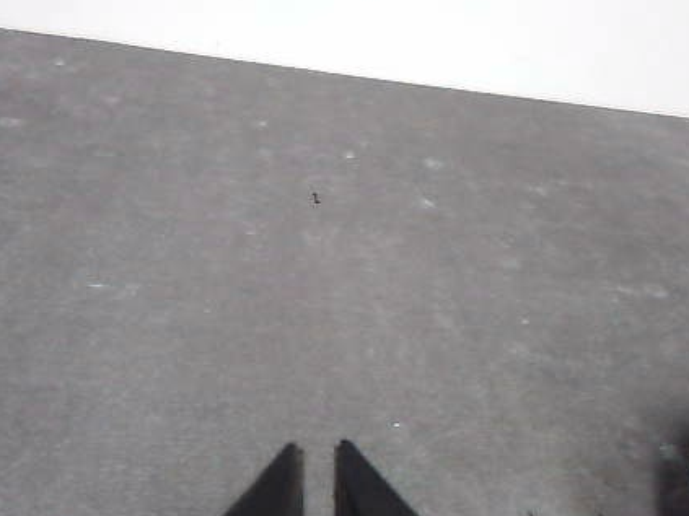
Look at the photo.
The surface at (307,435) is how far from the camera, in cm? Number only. 29.6
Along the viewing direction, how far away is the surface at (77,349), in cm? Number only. 31.9
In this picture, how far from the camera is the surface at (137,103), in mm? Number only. 577
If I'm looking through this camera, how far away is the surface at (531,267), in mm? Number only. 450
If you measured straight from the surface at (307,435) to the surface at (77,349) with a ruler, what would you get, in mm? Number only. 109
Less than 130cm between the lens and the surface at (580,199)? yes
